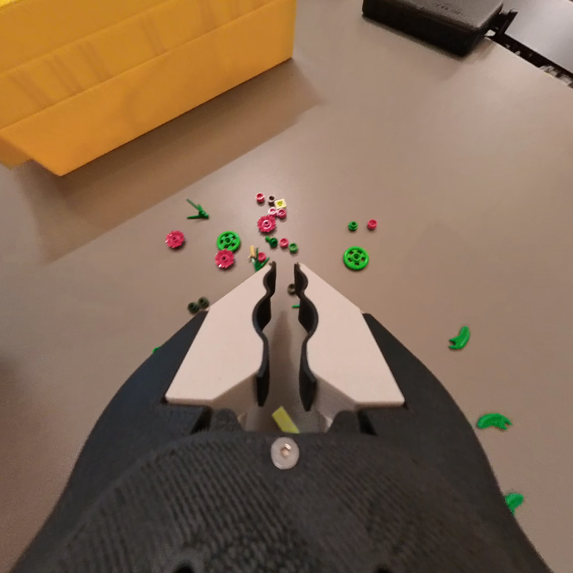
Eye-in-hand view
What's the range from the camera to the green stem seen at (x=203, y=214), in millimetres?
198 millimetres.
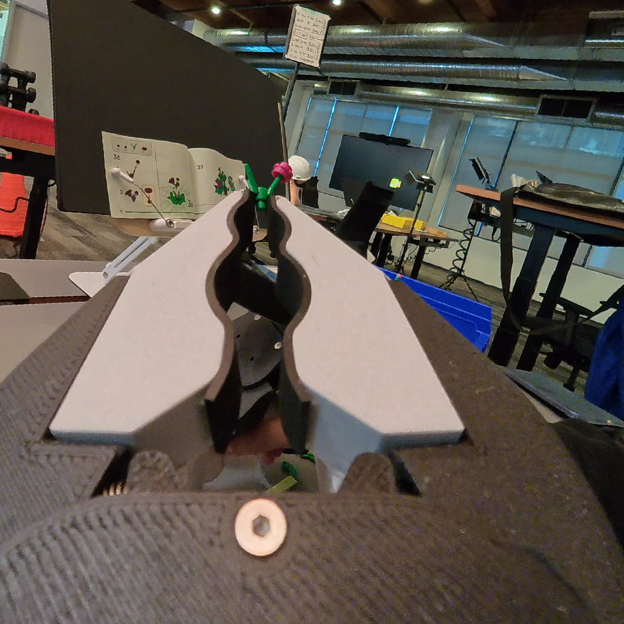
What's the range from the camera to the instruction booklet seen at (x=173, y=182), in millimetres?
527 millimetres.
